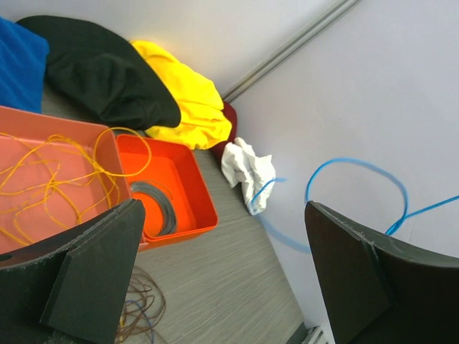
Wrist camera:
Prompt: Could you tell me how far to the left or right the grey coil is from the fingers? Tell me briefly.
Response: From here, 0.149 m to the left.

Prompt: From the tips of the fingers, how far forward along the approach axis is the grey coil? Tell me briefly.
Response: Something like 0.224 m.

